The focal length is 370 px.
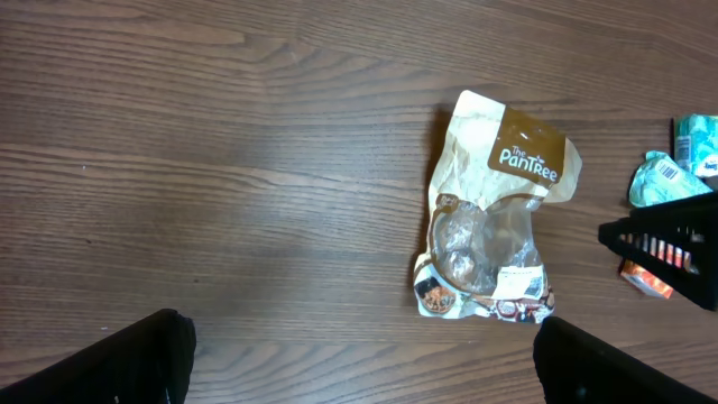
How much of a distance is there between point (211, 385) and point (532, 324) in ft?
1.103

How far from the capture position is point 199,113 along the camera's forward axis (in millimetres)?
321

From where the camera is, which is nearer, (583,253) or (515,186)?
(515,186)

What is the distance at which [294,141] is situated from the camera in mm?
342

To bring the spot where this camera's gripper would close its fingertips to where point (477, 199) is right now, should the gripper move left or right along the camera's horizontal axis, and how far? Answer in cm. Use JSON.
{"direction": "right", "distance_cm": 11.1}

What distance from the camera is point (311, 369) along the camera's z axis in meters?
0.344

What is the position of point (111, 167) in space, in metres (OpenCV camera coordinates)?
(-0.209, -0.030, 0.304)

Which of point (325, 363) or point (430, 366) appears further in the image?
point (430, 366)

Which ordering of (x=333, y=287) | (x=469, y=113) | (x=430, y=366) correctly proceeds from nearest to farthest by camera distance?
(x=469, y=113)
(x=333, y=287)
(x=430, y=366)

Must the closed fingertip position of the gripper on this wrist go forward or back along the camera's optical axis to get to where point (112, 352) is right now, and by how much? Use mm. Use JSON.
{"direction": "back", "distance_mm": 26}

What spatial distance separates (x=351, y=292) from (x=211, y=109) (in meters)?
0.213

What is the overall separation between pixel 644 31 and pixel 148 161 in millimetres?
583

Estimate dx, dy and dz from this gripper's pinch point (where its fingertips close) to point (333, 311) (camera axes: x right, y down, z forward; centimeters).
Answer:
(-2.5, 7.0, 25.5)

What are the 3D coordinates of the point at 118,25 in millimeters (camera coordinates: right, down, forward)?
(-205, -151, 306)

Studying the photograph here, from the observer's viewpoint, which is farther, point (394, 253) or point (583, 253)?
point (583, 253)

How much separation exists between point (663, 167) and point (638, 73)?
0.398ft

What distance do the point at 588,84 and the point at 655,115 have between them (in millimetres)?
110

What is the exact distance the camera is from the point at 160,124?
313 millimetres

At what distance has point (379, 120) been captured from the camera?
1.191 feet

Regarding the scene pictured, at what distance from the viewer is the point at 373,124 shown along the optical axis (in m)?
0.361

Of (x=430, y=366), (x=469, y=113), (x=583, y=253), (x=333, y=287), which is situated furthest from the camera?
(x=583, y=253)

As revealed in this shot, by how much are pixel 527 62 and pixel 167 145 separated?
0.383 meters

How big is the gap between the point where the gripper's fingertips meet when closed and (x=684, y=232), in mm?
259

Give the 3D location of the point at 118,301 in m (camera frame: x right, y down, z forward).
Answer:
(-0.204, 0.083, 0.304)

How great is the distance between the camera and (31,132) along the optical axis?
11.40 inches

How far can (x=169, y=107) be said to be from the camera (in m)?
0.315

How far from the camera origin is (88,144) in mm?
299
